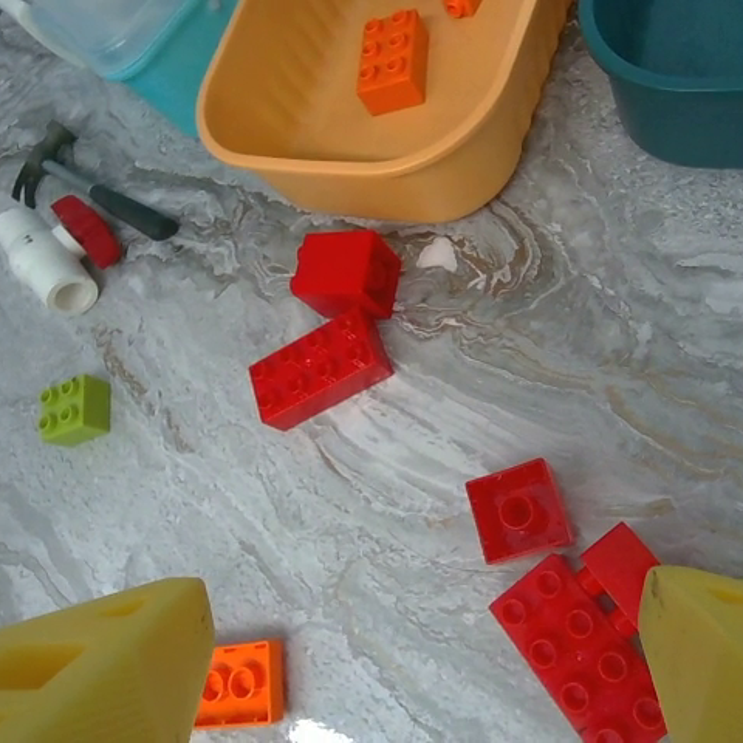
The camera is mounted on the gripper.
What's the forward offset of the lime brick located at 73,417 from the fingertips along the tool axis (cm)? About 21.9 centimeters, forward only.
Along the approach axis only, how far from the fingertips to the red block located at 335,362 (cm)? I'd say 18.3 centimeters.
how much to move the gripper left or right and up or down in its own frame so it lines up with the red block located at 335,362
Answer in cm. The in-plane displacement from the gripper axis to the red block located at 335,362 amounts to 3.8 centimeters left and 4.2 centimeters down.
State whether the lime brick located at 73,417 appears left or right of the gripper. Confirmed: left.
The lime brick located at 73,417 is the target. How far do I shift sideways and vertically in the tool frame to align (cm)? Move the gripper 19.0 centimeters left and 9.1 centimeters down.
